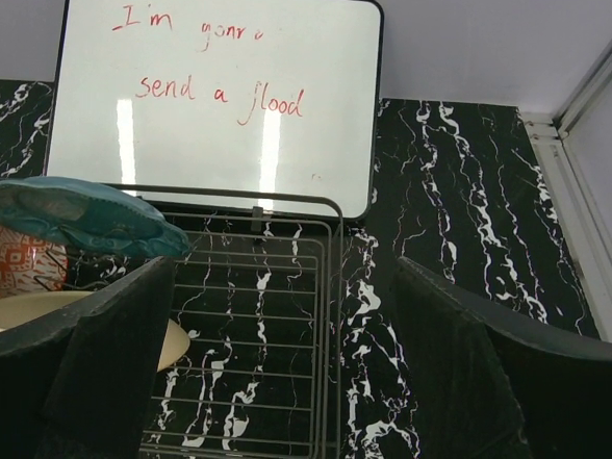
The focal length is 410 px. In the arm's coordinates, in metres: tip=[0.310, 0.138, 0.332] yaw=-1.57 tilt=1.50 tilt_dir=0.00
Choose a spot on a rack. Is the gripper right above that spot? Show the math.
Rack: pixel (252, 391)
Where the gripper would land: (293, 419)
Gap right in the image ≈ -0.042 m
Gap up in the image ≈ 0.026 m
Image right, in the arm's axes = (cos(yaw), sin(yaw)) = (cos(-1.57), sin(-1.57)) = (0.001, -1.000)
Image up, in the arm's axes = (-sin(yaw), cos(yaw)) = (1.000, 0.001)
Move = gap right × image right + gap up × image up = -0.042 × (0.001, -1.000) + 0.026 × (1.000, 0.001) = (0.026, 0.042) m
Target = tip + move = (0.310, 0.138) + (0.026, 0.042) = (0.336, 0.180) m
Distance to move = √(0.026² + 0.042²) = 0.049 m
Lined up (within 0.02 m)? 0.049 ≥ 0.02, so no
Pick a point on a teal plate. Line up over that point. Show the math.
Teal plate: pixel (93, 217)
Where the gripper would land: (293, 419)
Gap right in the image ≈ -0.203 m
Gap up in the image ≈ 0.174 m
Image right, in the arm's axes = (cos(yaw), sin(yaw)) = (cos(-1.57), sin(-1.57)) = (0.001, -1.000)
Image up, in the arm's axes = (-sin(yaw), cos(yaw)) = (1.000, 0.001)
Move = gap right × image right + gap up × image up = -0.203 × (0.001, -1.000) + 0.174 × (1.000, 0.001) = (0.174, 0.203) m
Target = tip + move = (0.310, 0.138) + (0.174, 0.203) = (0.484, 0.341) m
Distance to move = √(0.174² + 0.203²) = 0.267 m
Lined up before the move (within 0.02 m)? 0.267 ≥ 0.02, so no
